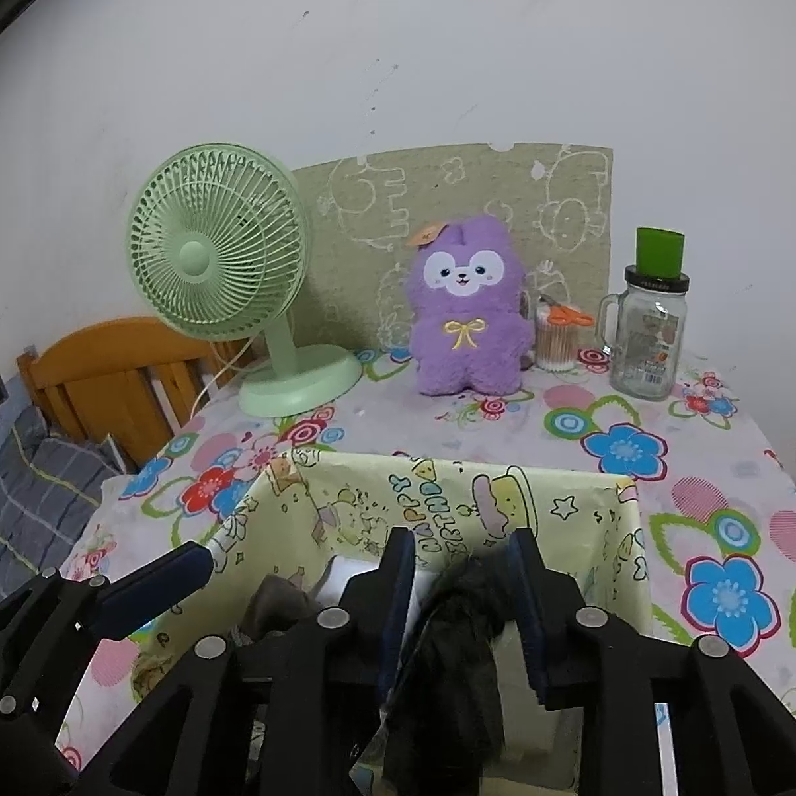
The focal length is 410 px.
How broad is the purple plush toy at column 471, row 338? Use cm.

approx. 12 cm

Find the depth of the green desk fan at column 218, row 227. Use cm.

approx. 29 cm

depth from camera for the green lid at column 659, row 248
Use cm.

approx. 34 cm

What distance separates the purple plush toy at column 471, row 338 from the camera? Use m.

approx. 0.42 m

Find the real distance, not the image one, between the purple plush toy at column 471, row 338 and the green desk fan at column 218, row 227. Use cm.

approx. 28 cm

